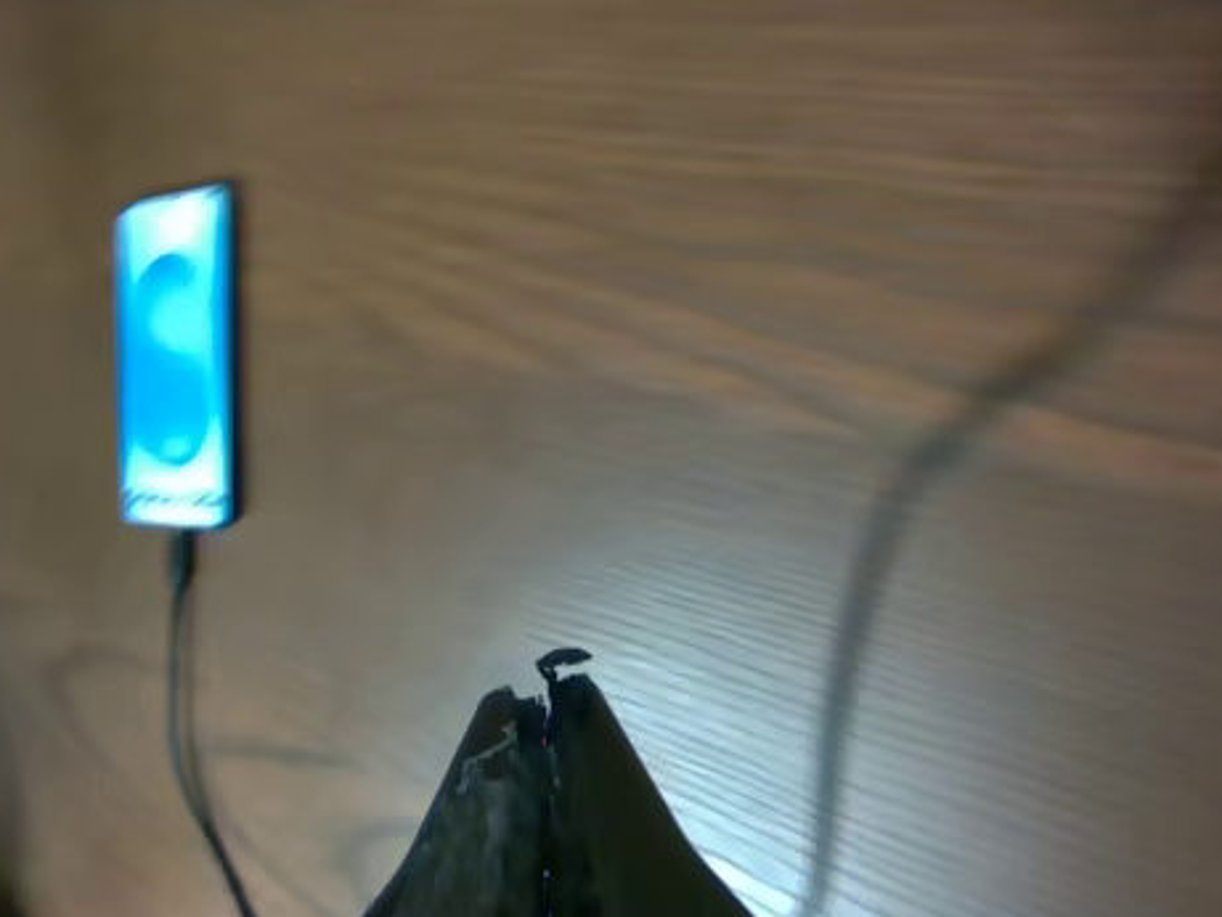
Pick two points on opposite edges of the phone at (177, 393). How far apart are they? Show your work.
Physical size ≈ 15.7 cm
Endpoints: (175, 190), (179, 526)
Size in the image = √((179 − 175)² + (526 − 190)²) = 336 px
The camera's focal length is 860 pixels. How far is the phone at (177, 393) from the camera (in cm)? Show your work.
Distance = focal length × physical size ÷ size in the image = 860 × 15.7 ÷ 336 = 40.2 cm
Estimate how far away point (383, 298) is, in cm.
35.5
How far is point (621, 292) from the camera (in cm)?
30.7
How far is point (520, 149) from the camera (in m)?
0.324
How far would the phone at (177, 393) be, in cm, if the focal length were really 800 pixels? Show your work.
Distance = focal length × physical size ÷ size in the image = 800 × 15.7 ÷ 336 = 37.4 cm
